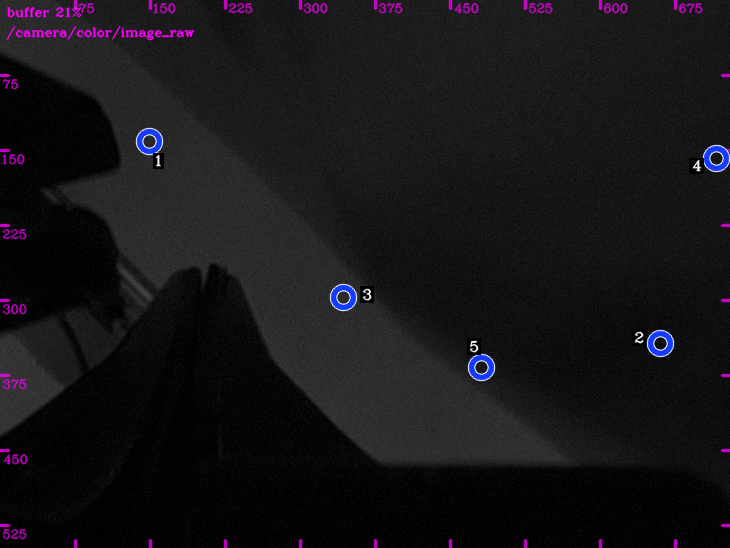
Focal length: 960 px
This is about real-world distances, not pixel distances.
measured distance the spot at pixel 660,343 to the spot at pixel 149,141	189 mm.
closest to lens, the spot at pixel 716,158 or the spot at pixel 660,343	The spot at pixel 716,158.
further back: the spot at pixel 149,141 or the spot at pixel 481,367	The spot at pixel 149,141.
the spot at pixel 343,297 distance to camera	251 mm.
